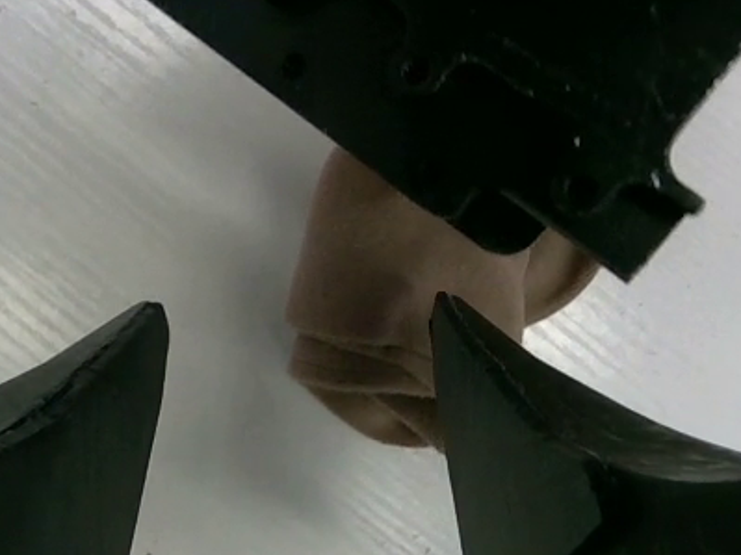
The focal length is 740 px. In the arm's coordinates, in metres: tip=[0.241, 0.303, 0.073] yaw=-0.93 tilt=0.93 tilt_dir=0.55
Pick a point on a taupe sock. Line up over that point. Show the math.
Taupe sock: at (366, 310)
Going straight down, the gripper lands at: (290, 310)
Gap right in the picture ~ 0.016 m
Gap up in the picture ~ 0.001 m
Picture right, in the arm's axes = (cos(yaw), sin(yaw)) = (cos(-0.93), sin(-0.93)) = (0.598, -0.802)
Picture up, in the arm's axes = (-sin(yaw), cos(yaw)) = (0.802, 0.598)
Move = gap right * picture right + gap up * picture up = 0.016 * (0.598, -0.802) + 0.001 * (0.802, 0.598) = (0.010, -0.012) m
Goal = tip + move = (0.241, 0.303) + (0.010, -0.012) = (0.251, 0.291) m
Distance to move = sqrt(0.010**2 + (-0.012)**2) = 0.016 m
Lined up before moving (within 0.02 m)? 0.016 < 0.02, so yes
